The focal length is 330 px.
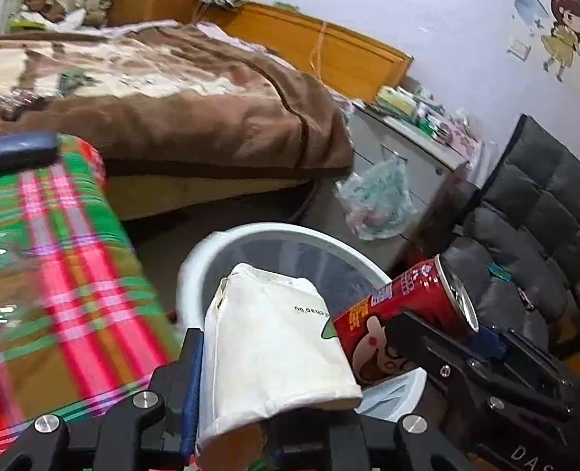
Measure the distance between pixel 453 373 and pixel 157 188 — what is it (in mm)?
691

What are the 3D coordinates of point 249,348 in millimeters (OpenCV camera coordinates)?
(-10, 30, 83)

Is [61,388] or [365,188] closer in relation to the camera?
[61,388]

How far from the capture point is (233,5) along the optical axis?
1602 millimetres

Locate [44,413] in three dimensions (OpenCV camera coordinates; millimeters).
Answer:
(-137, 103, 126)

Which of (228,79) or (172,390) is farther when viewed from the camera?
(228,79)

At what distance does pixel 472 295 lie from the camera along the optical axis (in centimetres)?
58.2

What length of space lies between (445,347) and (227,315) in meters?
0.09

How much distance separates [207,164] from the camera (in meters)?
0.74

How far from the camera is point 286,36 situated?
148.2 centimetres

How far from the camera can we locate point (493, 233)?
2.537 ft

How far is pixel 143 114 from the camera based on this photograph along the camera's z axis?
59.1 cm

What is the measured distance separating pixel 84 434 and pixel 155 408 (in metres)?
0.02

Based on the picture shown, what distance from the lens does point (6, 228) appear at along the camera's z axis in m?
0.20

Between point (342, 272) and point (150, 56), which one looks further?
point (150, 56)

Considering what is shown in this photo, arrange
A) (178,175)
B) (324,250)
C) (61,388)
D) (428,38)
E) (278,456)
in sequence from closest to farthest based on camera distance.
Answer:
(278,456) < (61,388) < (324,250) < (178,175) < (428,38)

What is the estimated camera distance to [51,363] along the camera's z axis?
5.93 inches

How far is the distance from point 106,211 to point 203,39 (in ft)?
5.03

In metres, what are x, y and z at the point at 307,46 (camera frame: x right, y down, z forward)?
(0.121, -0.935, 1.422)

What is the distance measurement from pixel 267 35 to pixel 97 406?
185.4 centimetres

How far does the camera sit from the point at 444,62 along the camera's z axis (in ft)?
3.75

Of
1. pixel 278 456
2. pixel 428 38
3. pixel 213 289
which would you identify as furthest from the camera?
pixel 428 38

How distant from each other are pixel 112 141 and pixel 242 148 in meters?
0.34
